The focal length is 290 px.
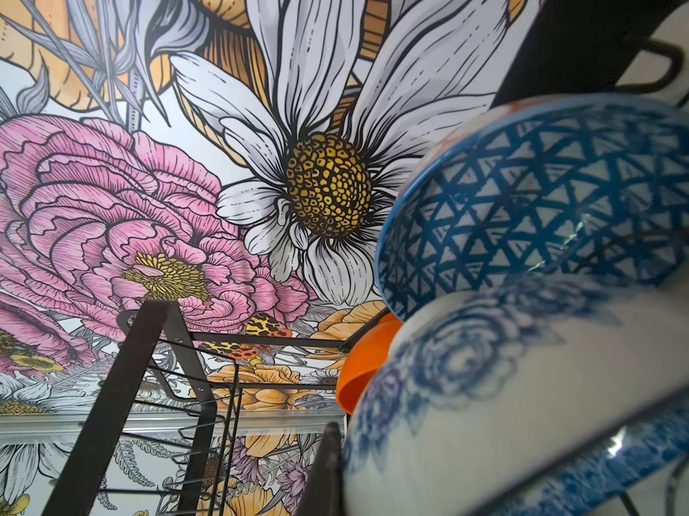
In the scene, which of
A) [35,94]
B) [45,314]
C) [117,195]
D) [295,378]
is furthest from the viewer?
[295,378]

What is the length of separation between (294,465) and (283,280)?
1.763 feet

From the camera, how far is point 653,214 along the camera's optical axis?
0.107 m

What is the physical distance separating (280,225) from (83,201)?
0.171 meters

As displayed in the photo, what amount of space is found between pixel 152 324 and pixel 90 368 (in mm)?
461

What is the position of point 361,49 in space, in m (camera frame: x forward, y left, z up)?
(0.194, -0.011, 0.126)

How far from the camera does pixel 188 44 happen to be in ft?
0.619

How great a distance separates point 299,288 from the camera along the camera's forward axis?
368mm

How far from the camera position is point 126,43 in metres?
0.187

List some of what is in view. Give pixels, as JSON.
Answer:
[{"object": "blue-white floral bowl", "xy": [528, 402]}, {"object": "blue geometric bowl", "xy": [550, 201]}]

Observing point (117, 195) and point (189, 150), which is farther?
point (117, 195)

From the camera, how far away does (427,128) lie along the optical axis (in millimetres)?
232

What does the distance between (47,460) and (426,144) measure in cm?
91.6

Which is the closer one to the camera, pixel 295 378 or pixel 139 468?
pixel 295 378

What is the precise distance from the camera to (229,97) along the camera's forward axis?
0.691ft

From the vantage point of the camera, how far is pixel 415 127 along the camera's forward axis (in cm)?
23.1

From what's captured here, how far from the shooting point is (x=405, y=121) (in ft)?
0.746

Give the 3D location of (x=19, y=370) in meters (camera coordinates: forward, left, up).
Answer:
(0.488, 0.544, -0.176)
